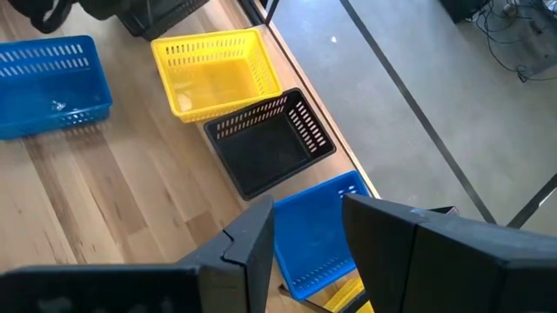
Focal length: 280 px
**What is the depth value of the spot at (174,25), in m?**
I'd estimate 0.49 m.

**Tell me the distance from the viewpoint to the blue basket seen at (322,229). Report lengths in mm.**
Approximately 435 mm.

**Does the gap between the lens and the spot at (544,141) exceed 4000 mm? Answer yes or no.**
no

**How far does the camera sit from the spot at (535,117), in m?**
Somewhere near 2.32 m.

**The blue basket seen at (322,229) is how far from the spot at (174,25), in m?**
Best guess: 0.42 m.

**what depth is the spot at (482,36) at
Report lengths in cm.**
244 cm.

